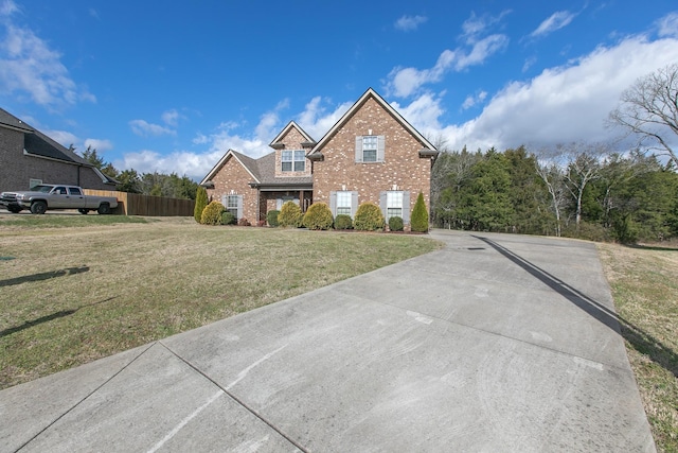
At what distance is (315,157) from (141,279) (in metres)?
13.0

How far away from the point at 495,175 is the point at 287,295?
32365 millimetres

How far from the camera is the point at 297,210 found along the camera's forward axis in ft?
57.3

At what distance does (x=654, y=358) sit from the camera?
297cm

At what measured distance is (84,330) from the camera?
11.0 feet

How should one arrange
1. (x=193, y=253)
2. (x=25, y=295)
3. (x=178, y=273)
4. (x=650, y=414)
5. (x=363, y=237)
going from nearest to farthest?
(x=650, y=414) → (x=25, y=295) → (x=178, y=273) → (x=193, y=253) → (x=363, y=237)

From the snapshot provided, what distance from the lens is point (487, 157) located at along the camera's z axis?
34812 millimetres

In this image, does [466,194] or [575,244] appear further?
[466,194]

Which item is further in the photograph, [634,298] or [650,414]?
[634,298]

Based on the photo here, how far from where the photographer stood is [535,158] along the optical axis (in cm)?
3341

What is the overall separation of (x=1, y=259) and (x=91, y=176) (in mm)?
22607

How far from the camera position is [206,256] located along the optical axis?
769cm

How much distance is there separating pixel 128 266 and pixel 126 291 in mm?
2071

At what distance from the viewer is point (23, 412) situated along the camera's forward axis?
2078mm

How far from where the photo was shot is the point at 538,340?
10.8 ft

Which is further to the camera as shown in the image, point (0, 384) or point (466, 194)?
point (466, 194)

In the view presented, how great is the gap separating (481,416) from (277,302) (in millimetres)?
3120

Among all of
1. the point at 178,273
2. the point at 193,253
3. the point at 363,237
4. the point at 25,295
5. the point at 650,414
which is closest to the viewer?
the point at 650,414

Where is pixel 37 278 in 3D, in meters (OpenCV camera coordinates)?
(-5.87, 1.01, 5.43)

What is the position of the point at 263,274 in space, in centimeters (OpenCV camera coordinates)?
(-164, 103, 603)

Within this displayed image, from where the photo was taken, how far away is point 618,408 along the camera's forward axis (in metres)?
2.20

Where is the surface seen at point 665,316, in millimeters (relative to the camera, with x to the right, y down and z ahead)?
(4906, 1352, 4180)

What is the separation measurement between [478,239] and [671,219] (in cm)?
3034
